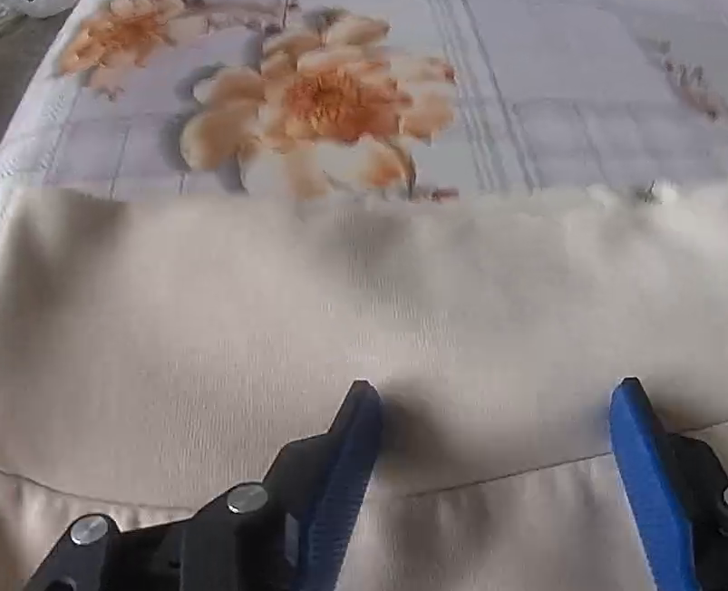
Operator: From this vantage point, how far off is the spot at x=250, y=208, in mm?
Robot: Estimated at 165 mm.
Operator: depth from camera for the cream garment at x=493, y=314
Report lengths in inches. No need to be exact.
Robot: The cream garment at x=493, y=314 sits about 6 in away.
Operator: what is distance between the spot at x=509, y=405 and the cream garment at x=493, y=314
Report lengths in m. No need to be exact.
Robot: It comes to 0.03 m.
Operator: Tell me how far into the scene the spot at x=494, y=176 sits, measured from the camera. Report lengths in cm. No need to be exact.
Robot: Maybe 22 cm.
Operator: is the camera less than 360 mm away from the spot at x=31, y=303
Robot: yep
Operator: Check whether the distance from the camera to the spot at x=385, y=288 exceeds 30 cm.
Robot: nope
